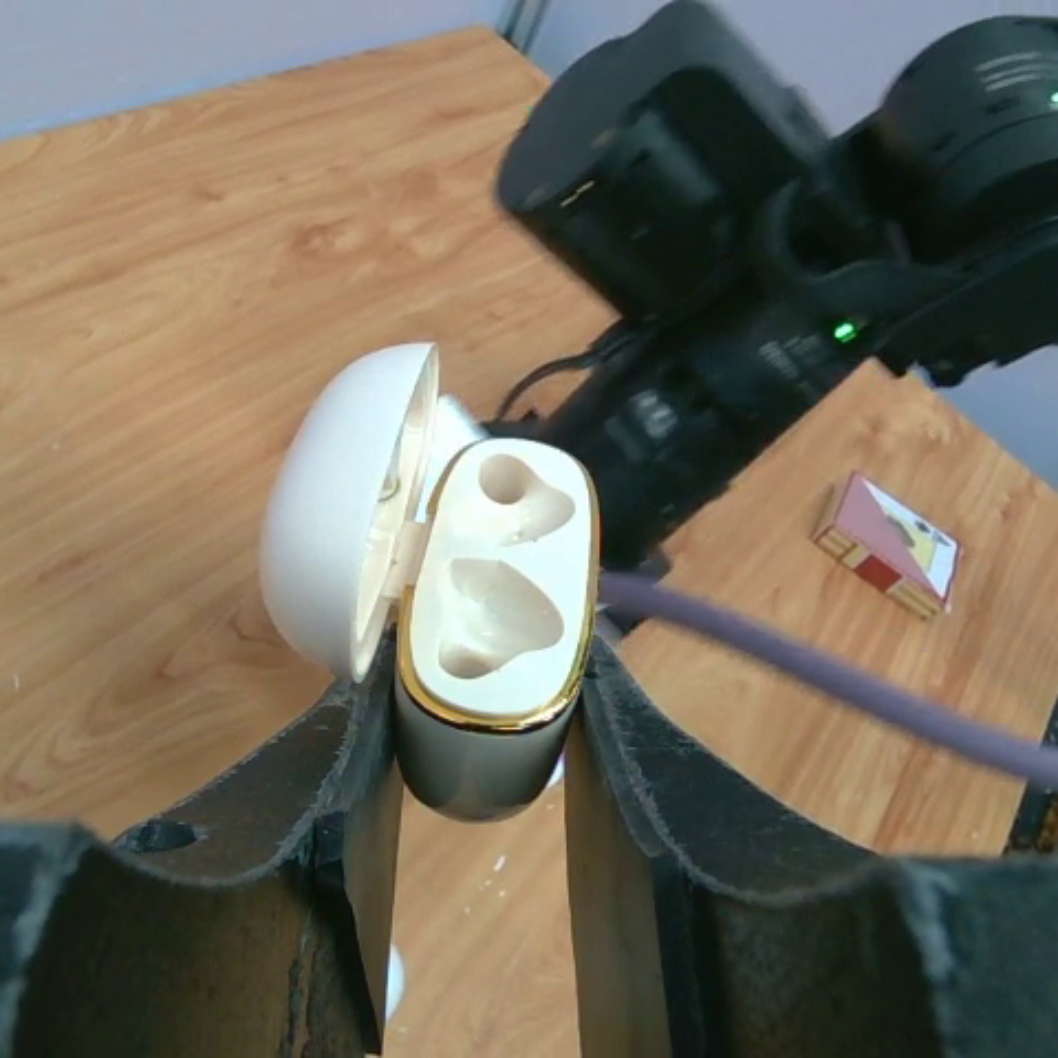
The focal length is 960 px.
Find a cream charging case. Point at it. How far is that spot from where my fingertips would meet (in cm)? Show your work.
Where the fingertips would meet: at (488, 649), depth ≈ 14.9 cm
Cream charging case: at (424, 534), depth ≈ 12.3 cm
Forward = object depth - fingertip depth = 12.3 - 14.9 = -2.6 cm
Right of the fingertips ≈ -0.8 cm
Down from the fingertips ≈ -1.8 cm
Straight-line distance = √(forward² + right² + down²) = √((-2.6)² + (-0.8)² + (-1.8)²) = 3.3 cm
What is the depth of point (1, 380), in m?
0.471
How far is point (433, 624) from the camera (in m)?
0.112
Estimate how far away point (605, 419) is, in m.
0.284
